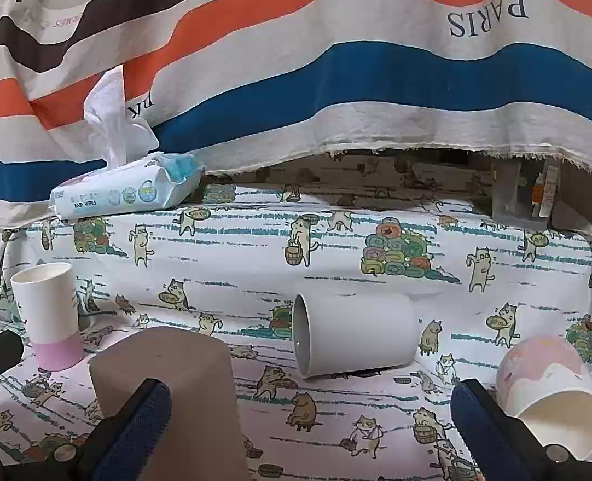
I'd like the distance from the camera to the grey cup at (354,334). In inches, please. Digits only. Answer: 11.1
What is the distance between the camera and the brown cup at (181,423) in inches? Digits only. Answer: 5.0
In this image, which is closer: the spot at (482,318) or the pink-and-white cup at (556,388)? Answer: pink-and-white cup at (556,388)
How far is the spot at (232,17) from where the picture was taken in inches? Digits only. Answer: 13.8
